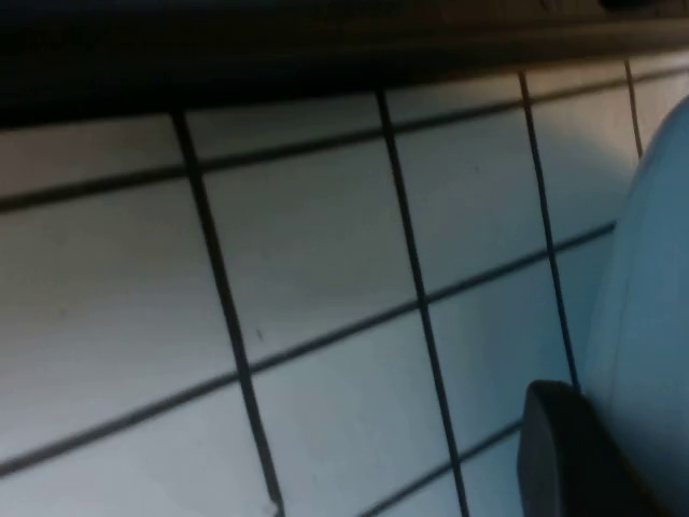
the spot at (x=402, y=386) or the spot at (x=92, y=486) farther away: The spot at (x=402, y=386)
distance from camera to the spot at (x=315, y=248): 27 cm
front-most of the spot at (x=68, y=447), the spot at (x=221, y=217): The spot at (x=68, y=447)
